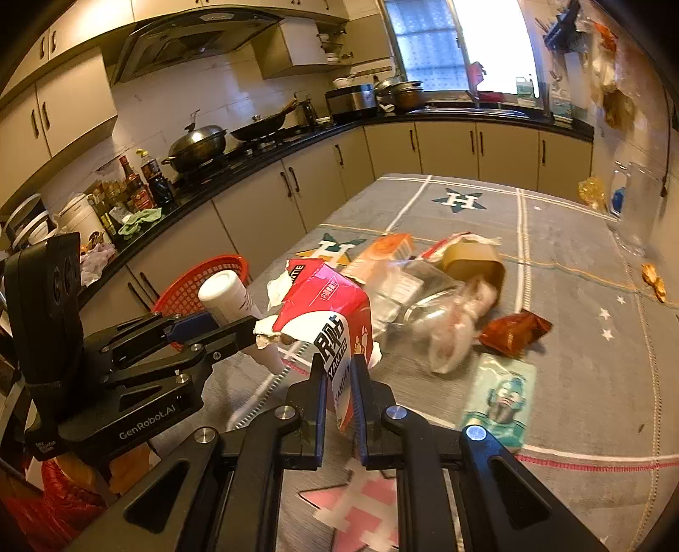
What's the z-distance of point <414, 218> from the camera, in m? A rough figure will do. Looks like 0.41 m.
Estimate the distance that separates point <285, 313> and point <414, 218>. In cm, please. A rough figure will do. 36 cm or so.
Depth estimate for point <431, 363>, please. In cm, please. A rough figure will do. Roughly 20 cm from the viewpoint.
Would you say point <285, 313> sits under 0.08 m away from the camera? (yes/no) no
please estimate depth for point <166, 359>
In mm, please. Roughly 116 mm.
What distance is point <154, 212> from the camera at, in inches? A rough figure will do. Depth: 30 in.
